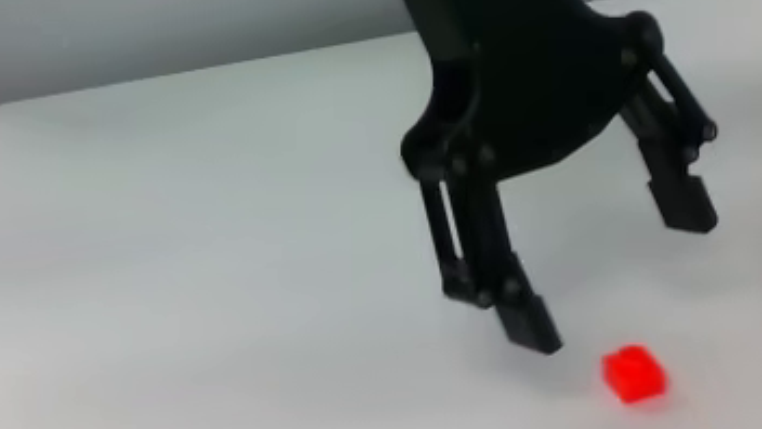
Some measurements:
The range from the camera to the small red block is 0.447 m.
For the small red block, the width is 0.018 m.
